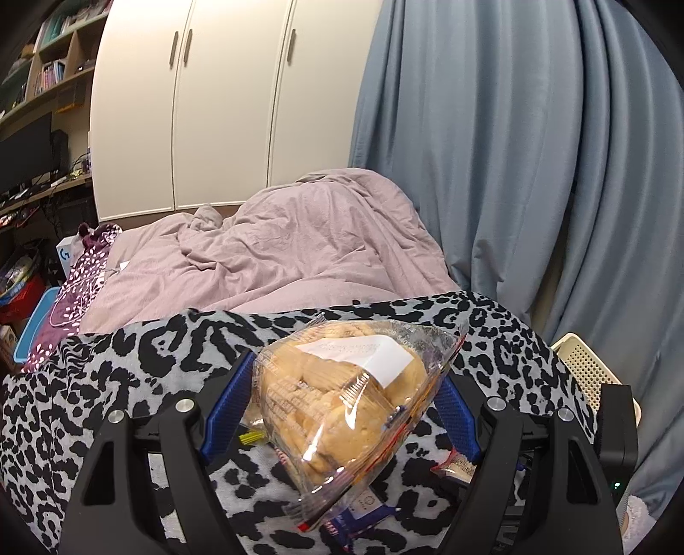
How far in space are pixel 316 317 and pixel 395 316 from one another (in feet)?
0.358

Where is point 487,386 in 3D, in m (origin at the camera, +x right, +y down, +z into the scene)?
(0.181, 0.130, 0.270)

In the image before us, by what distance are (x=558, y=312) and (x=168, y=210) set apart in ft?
4.801

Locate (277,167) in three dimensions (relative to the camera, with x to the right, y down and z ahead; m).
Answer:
(-0.288, -0.519, 1.088)

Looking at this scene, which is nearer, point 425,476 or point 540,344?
point 425,476

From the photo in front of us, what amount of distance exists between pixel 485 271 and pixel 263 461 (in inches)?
28.87

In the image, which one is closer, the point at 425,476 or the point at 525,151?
the point at 425,476

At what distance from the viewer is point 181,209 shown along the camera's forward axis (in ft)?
3.330

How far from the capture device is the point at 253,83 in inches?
32.25

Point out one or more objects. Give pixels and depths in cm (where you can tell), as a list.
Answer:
- blue curtain [535, 150]: 43.4 cm
- cream perforated basket [590, 366]
- leopard-print blanket [141, 363]: 21.4 cm
- rumpled pink duvet [278, 252]: 75.2 cm

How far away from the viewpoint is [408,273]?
752mm

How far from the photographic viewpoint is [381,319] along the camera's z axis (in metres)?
0.348

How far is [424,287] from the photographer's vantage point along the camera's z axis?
0.724 m

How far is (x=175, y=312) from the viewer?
18.66 inches

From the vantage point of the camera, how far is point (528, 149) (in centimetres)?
45.2

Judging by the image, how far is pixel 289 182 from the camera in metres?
1.154

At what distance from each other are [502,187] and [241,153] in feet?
3.293

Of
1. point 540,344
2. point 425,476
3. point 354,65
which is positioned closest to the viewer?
point 425,476
